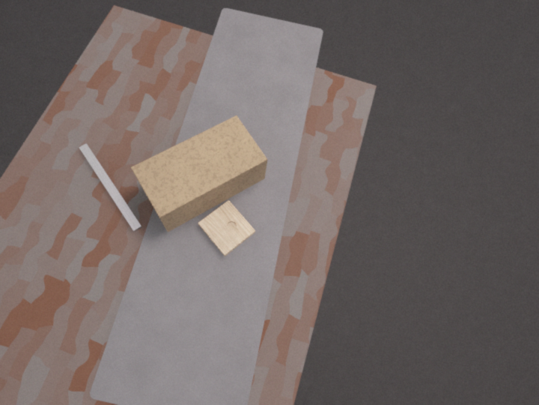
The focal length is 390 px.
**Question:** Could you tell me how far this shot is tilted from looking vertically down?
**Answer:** 22 degrees

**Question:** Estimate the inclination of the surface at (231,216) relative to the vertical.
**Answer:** 90 degrees

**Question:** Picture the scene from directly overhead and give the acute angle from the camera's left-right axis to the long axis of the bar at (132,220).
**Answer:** 53 degrees

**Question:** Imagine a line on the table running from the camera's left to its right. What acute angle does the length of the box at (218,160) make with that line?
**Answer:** 33 degrees

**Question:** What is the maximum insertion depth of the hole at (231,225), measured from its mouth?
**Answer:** 0.4 cm

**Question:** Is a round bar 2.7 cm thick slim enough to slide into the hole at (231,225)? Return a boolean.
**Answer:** false

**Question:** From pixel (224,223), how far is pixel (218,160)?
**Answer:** 9.7 cm

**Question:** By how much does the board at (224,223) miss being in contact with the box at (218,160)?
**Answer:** 0.5 cm

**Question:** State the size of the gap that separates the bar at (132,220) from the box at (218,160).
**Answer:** 2.9 cm

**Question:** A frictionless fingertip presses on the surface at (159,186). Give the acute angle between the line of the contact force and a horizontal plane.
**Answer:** 90 degrees

